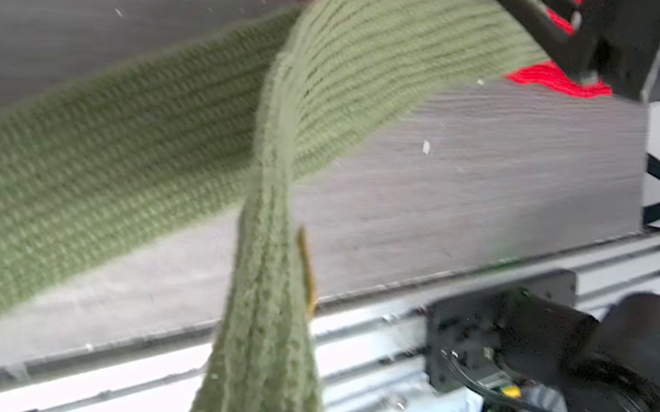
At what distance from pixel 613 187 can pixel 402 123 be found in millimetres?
327

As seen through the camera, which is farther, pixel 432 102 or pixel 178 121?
pixel 432 102

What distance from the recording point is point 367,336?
1.230ft

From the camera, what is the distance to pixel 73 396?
0.814 ft

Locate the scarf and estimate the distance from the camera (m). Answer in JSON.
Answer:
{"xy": [48, 205], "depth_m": 0.229}

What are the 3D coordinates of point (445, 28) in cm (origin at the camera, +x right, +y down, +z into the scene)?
(8.0, -12.0, 36.4)

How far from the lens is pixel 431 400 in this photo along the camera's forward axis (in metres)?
0.426

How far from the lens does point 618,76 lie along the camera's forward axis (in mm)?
234

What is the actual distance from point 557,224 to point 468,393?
7.04 inches

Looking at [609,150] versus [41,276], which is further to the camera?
[609,150]

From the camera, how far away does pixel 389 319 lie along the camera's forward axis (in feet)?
1.268

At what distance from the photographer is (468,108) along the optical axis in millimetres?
414

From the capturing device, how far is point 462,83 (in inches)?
15.89

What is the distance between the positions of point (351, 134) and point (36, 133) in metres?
0.194

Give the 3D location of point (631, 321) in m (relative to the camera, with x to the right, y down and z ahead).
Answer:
(0.202, 0.072, 0.375)

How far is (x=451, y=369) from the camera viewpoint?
1.384ft

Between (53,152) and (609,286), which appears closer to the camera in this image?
(53,152)

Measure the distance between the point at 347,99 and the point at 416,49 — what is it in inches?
2.66
